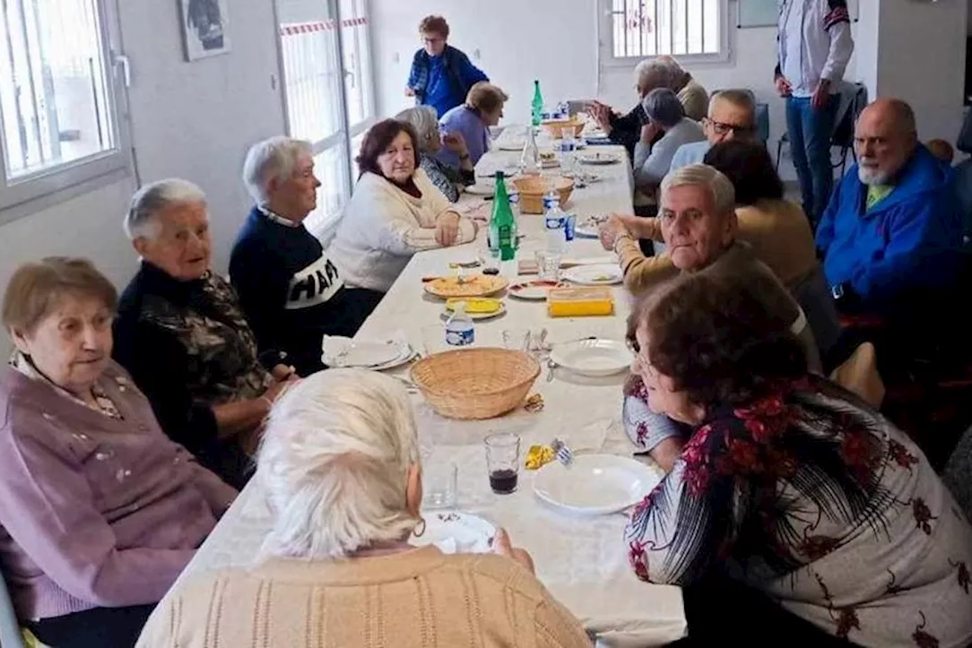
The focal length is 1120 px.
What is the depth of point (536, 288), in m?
3.16
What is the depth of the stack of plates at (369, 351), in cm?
261.5
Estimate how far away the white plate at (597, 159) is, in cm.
563.7
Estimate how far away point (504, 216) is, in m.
3.69
